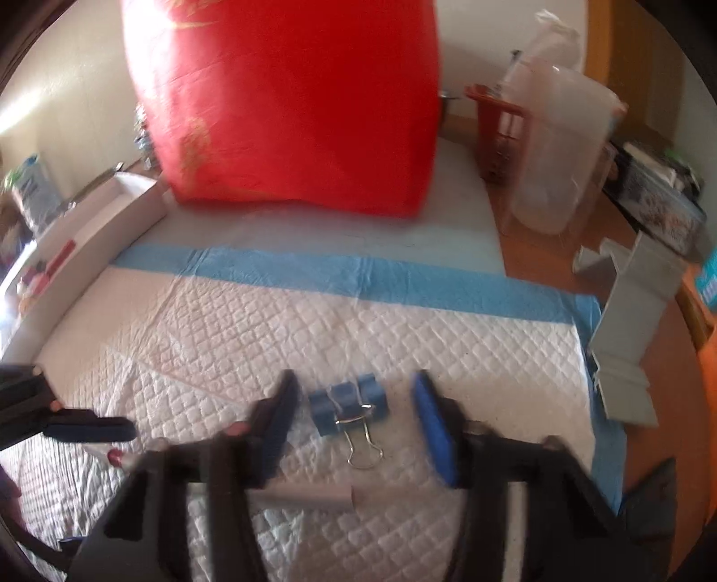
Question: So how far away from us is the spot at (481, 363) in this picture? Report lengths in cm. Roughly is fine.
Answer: Roughly 13 centimeters.

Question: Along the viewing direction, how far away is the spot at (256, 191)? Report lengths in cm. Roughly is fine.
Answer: It's roughly 18 centimeters from the lens.

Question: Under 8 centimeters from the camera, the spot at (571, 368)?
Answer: No.

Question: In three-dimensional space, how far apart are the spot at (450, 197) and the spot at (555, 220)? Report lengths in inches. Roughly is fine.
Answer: 4 inches

